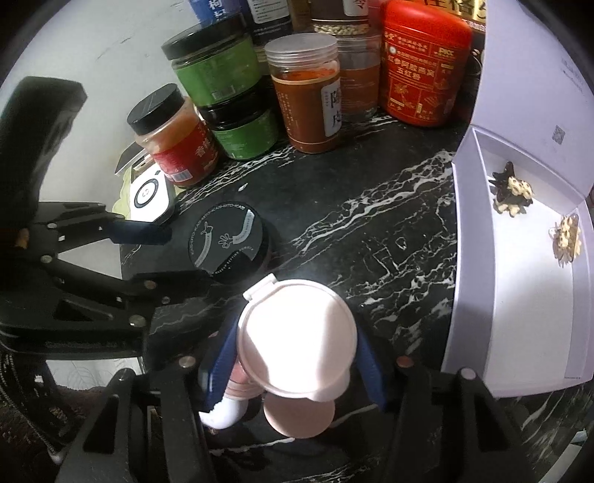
Q: Which is the more distant of the pink-lidded jar near <297, 334> and the stacked green-labelled jars near <223, 89>?
A: That would be the stacked green-labelled jars.
Q: Estimate the camera's range to the black marble table near <371, 230>.
A: 18.9 centimetres, roughly.
Q: i need the depth for the red-labelled jar near <175, 138>
A: It's 17.2 centimetres away.
Q: Out of point <190, 223> and the orange-powder jar near <308, 97>, which is closer in?
A: The orange-powder jar near <308, 97> is closest.
Q: From where this photo was taken, how far away is point <231, 412>?
A: That's 13.0 centimetres.
Q: Need depth of point <190, 143> from the camera.
A: 18.9 centimetres from the camera.
Q: Depth of point <336, 63> from the viewer?
A: That's 13.4 centimetres.
Q: How far away does point <285, 130> sit from the point where this was shot?
A: 23.3 centimetres or so.
